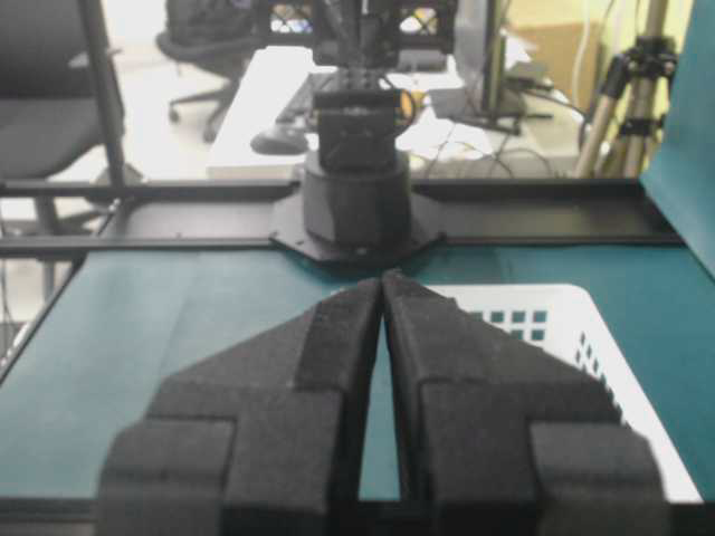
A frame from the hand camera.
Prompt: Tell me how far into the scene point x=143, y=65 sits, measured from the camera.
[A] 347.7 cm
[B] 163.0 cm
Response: [A] 347.7 cm

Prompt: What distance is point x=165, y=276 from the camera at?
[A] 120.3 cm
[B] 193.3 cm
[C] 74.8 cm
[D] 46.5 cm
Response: [C] 74.8 cm

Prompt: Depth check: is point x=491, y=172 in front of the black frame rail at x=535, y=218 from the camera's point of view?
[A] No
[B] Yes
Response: [A] No

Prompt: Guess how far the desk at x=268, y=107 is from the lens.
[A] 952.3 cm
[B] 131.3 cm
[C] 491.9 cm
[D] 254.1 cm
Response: [B] 131.3 cm

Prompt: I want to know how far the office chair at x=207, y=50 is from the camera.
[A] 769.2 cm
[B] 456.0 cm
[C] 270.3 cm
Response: [C] 270.3 cm

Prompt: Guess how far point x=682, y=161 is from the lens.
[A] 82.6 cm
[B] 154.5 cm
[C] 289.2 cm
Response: [A] 82.6 cm

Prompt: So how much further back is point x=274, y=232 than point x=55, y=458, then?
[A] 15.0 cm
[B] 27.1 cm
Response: [B] 27.1 cm

